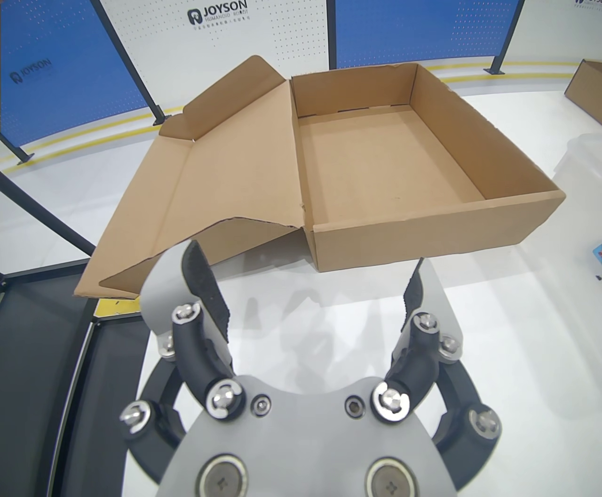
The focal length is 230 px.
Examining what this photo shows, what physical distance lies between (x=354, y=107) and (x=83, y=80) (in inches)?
88.53

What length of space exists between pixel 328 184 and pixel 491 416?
279 millimetres

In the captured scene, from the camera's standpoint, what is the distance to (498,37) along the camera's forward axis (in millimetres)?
1543

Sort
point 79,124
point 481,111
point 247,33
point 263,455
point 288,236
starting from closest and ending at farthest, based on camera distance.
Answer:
point 263,455
point 288,236
point 481,111
point 247,33
point 79,124

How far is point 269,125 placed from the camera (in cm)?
29.6

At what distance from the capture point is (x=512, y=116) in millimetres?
355

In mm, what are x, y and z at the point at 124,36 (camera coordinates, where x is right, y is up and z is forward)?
(-1164, 1413, 1338)

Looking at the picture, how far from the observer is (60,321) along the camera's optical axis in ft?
1.44

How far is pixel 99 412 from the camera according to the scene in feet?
1.56

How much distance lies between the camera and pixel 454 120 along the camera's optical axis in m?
0.29

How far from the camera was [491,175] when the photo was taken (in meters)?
0.24

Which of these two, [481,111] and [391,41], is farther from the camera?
[391,41]

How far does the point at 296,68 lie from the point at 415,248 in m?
2.05

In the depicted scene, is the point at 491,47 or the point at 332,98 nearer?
the point at 332,98

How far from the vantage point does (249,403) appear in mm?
63

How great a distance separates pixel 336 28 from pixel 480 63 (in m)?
1.30

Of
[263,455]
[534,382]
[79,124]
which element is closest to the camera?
[263,455]

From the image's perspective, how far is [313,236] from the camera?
0.17 meters

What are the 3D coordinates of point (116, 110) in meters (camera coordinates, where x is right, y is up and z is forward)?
(-1.488, 1.130, 1.715)

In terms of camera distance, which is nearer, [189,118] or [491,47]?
[189,118]

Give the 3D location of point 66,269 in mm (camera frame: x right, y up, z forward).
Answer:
(-558, -48, 504)

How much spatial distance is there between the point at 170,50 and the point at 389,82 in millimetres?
1887

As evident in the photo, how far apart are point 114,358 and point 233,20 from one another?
6.519 ft
